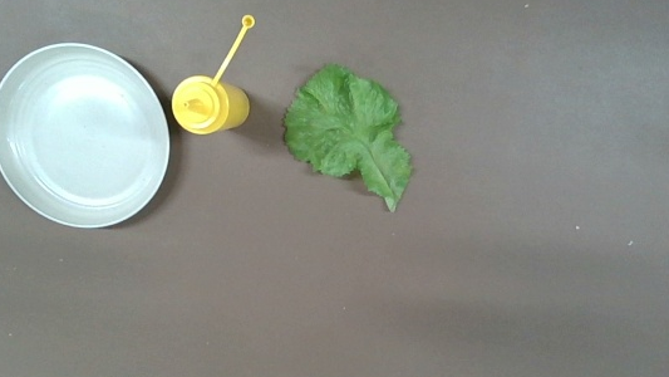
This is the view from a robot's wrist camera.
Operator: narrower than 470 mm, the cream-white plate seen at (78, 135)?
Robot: Yep.
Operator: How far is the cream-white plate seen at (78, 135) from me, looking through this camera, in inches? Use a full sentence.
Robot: From the lens, the cream-white plate seen at (78, 135) is about 21.3 in away.
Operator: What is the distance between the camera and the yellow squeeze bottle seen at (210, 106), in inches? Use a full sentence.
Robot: The yellow squeeze bottle seen at (210, 106) is at a depth of 15.3 in.
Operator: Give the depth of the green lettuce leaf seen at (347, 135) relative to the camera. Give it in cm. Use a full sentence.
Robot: The distance from the camera to the green lettuce leaf seen at (347, 135) is 52.3 cm.
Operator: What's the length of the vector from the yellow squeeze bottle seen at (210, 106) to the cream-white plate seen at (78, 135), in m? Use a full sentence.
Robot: The distance from the yellow squeeze bottle seen at (210, 106) to the cream-white plate seen at (78, 135) is 0.237 m.
